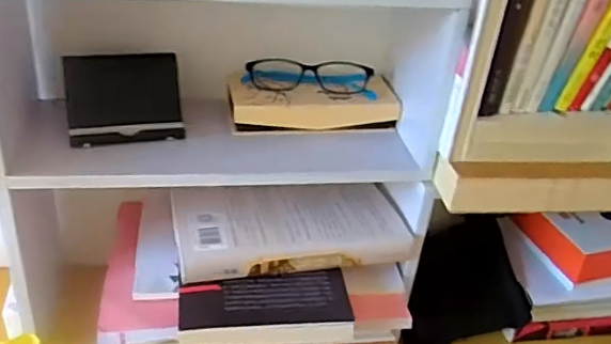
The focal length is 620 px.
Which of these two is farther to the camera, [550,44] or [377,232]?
[377,232]

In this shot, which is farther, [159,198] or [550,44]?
[159,198]

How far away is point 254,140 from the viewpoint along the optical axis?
61.4 centimetres

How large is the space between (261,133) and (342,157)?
0.089m

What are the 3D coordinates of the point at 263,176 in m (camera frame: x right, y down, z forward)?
(-0.043, 0.005, 0.624)

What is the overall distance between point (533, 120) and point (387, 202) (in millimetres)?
164

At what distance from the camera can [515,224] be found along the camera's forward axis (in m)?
0.755

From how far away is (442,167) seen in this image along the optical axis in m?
0.552

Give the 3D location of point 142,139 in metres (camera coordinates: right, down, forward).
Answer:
(-0.149, -0.030, 0.567)

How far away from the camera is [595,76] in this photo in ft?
1.817

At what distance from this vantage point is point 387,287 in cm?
62.0

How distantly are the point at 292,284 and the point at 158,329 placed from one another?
0.406ft

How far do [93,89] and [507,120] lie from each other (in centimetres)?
36.9

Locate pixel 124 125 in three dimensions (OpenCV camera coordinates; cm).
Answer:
(-16.4, -4.2, 56.2)

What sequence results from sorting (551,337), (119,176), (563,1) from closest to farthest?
(563,1), (119,176), (551,337)

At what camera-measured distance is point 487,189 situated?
540 mm

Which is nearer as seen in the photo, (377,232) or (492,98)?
(492,98)

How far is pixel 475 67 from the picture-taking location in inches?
19.78

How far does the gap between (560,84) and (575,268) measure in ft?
0.732

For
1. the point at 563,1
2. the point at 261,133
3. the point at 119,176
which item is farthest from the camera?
the point at 261,133

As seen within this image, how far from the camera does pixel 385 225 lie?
600 millimetres

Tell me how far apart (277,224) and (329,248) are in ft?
0.187

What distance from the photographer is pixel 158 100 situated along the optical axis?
57.4 cm
